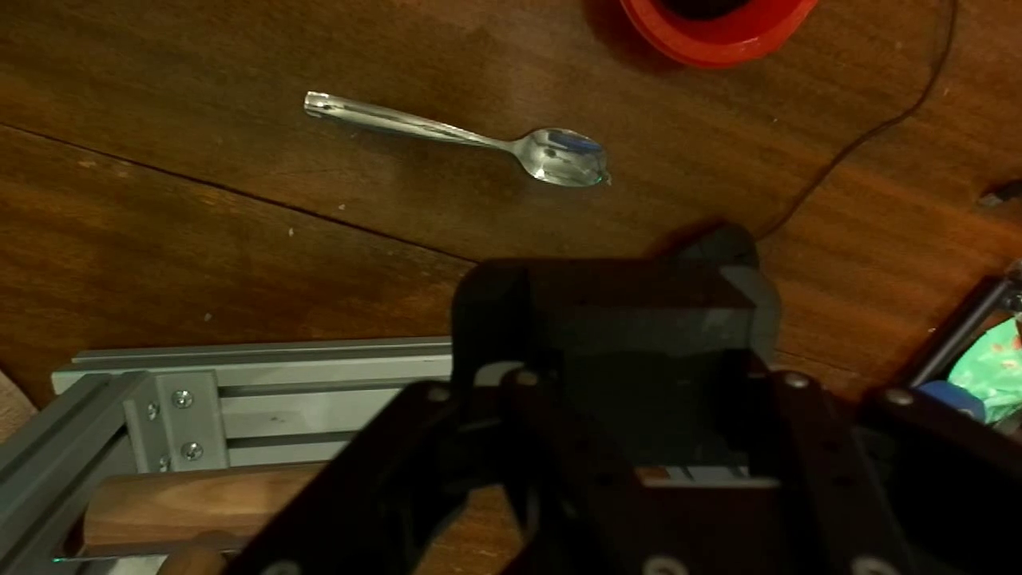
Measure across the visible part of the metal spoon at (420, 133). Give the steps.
True span ≈ 20.4 cm
Edges: (310, 115), (606, 164)
Apparent span = sqrt((606 - 310)^2 + (164 - 115)^2) = 300 px
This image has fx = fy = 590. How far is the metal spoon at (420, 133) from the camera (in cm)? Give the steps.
Distance = focal length * true span / apparent span = 590 * 20.4 / 300 = 40.1 cm
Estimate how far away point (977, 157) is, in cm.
48.7
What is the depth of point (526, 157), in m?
0.416
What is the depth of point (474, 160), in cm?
42.0
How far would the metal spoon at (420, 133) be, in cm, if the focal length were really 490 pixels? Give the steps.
Distance = focal length * true span / apparent span = 490 * 20.4 / 300 = 33.3 cm
